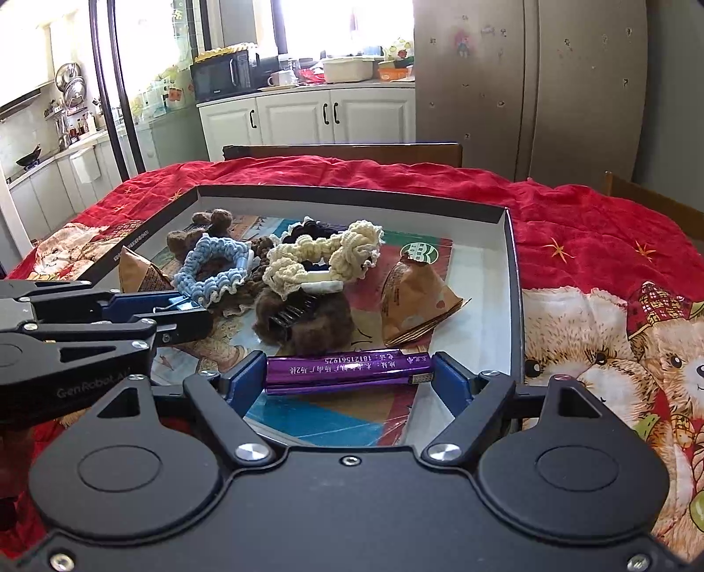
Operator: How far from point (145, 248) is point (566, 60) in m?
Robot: 1.272 m
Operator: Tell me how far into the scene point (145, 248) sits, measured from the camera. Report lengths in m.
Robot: 0.274 m
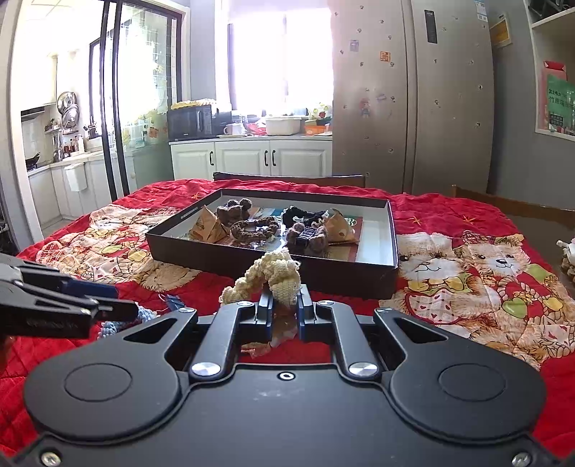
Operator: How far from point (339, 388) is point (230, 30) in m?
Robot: 2.708 m
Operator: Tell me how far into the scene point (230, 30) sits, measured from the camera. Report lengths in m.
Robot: 1.959 m
